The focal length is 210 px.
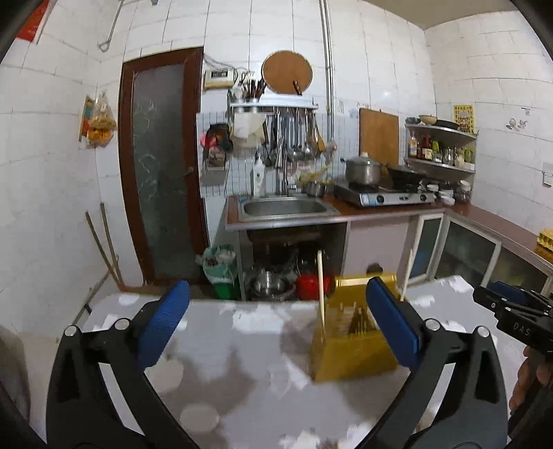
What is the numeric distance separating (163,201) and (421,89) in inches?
101.56

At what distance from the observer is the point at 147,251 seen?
1.485 meters

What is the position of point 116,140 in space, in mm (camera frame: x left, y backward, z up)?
(1171, -1160, 585)

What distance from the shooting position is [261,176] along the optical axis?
55.64 inches

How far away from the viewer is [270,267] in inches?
56.18

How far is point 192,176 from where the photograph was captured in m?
1.384

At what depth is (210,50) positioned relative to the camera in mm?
1093

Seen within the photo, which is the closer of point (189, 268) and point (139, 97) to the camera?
point (139, 97)

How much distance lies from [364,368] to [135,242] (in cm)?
173.4

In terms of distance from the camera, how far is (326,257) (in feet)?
4.338

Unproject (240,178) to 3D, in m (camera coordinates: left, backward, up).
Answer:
(0.247, -1.449, 0.294)

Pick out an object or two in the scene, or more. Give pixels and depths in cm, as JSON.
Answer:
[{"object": "white-tiled kitchen wall", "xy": [380, 62], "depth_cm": 133.0}, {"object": "reddish-brown counter", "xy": [374, 211], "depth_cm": 111.0}, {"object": "dark wok", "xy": [404, 174], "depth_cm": 127.5}, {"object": "yellow plastic utensil holder", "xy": [348, 342], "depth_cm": 23.0}, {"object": "lidded steel pot", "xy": [363, 169], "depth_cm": 120.2}, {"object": "steel sink", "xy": [285, 207], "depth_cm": 121.8}]

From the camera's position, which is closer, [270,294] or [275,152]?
[270,294]

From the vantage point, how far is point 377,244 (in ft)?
4.028

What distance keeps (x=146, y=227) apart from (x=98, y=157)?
0.697 m

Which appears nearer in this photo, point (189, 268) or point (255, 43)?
point (255, 43)

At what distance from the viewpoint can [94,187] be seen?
3.843ft

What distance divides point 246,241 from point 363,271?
2.544 ft
